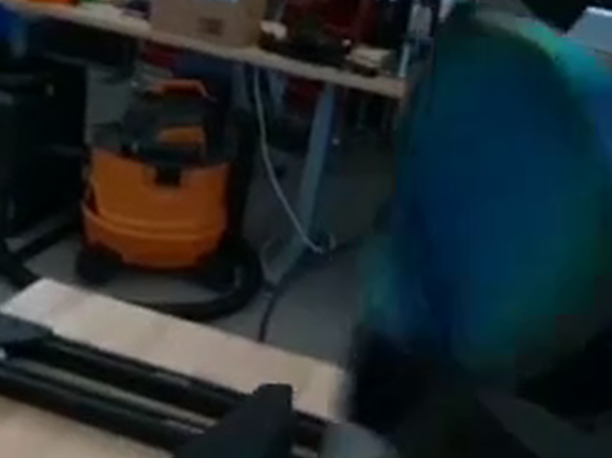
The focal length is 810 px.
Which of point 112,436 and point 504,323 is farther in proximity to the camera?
point 112,436

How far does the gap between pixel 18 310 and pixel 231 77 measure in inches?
99.21

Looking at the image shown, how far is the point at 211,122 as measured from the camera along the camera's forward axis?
2689mm

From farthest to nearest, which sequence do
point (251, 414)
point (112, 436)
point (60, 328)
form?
1. point (60, 328)
2. point (112, 436)
3. point (251, 414)

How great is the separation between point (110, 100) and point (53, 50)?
1.131ft

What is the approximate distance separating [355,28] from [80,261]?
51.24 inches

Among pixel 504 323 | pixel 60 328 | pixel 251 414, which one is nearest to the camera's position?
pixel 251 414

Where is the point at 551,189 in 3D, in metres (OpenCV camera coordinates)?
(0.047, -0.007, 0.153)

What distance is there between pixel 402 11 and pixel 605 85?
2379 mm

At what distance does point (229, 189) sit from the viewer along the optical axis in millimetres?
2634

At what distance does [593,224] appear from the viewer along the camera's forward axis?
0.15 metres

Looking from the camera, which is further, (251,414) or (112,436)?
(112,436)

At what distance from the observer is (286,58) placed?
2.56 metres

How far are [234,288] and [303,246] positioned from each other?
395 mm

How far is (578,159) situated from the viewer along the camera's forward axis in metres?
0.15

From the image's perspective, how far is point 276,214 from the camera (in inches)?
125.84

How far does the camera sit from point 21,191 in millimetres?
2700

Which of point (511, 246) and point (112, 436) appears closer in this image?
point (511, 246)

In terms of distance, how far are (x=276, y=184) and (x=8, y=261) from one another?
1.15 meters

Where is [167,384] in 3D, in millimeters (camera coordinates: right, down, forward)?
(-108, 123, 623)

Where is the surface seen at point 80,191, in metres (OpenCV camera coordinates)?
(-0.799, -0.127, 2.881)

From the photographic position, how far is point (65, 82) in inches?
113.83

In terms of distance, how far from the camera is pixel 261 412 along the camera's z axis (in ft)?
0.31
